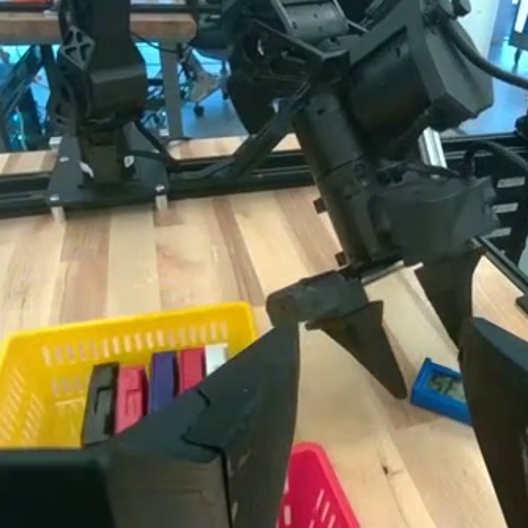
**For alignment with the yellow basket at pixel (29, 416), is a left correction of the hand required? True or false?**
true

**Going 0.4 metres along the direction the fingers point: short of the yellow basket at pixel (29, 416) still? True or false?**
false

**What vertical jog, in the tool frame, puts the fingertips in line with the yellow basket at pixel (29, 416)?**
down: 0.148 metres

